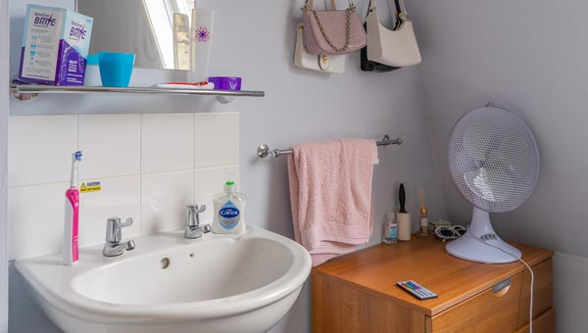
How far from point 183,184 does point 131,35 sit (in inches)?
16.6

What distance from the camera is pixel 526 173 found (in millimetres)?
1831

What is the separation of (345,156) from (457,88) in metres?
0.62

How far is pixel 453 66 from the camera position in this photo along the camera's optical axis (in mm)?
1979

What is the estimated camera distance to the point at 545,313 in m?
2.00

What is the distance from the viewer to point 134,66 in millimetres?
1301

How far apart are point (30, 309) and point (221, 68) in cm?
79

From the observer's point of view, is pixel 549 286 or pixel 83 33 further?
pixel 549 286

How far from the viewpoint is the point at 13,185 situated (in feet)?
3.72

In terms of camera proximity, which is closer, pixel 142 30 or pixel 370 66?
pixel 142 30

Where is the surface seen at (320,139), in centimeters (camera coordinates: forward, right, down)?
(180, 10, -10)

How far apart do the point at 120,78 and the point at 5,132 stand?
395 mm

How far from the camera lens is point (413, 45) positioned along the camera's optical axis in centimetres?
190

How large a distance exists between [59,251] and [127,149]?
0.30 meters

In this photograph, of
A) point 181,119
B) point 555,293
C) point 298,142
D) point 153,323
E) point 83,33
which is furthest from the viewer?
point 555,293

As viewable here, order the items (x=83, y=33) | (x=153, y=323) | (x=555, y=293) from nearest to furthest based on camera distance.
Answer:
(x=153, y=323) < (x=83, y=33) < (x=555, y=293)

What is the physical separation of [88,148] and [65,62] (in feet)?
0.79

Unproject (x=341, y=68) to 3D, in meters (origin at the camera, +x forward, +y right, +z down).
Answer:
(1.77, 0.17, -0.34)

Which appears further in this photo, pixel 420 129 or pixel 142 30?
pixel 420 129

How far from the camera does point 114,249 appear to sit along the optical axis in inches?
47.6

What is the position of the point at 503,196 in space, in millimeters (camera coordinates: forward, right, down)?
(1830, 753, 108)

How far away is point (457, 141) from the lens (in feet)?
6.14

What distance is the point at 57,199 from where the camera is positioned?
1.21 m
